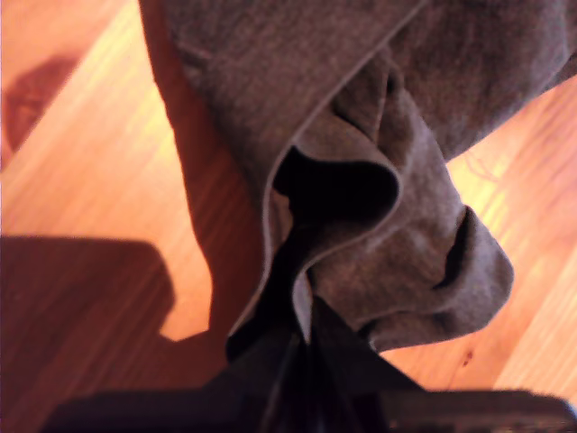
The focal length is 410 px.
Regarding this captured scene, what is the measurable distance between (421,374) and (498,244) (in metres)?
0.06

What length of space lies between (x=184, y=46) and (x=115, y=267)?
0.07 m

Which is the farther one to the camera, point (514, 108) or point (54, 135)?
point (514, 108)

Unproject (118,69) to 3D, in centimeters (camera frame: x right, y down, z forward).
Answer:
(-5.4, -4.6, 12.3)

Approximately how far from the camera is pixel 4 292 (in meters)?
0.12

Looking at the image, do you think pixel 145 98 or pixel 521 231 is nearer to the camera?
pixel 145 98

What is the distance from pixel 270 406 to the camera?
7.5cm

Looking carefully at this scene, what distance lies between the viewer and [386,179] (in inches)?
4.67

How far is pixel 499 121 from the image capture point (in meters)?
0.15

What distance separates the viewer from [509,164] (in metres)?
0.16

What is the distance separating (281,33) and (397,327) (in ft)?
0.34

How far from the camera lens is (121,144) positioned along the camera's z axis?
0.409 ft

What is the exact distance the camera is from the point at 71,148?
0.399 feet

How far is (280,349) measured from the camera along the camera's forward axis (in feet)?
0.31

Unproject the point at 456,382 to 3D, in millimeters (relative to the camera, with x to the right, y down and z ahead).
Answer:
(63, 63, 163)

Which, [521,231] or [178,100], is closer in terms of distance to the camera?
[178,100]

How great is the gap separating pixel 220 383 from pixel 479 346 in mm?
122

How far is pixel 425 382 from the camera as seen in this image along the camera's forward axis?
0.16m

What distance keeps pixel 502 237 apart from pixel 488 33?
7.6cm

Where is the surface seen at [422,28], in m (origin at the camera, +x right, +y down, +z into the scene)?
(0.040, -0.064, 0.132)
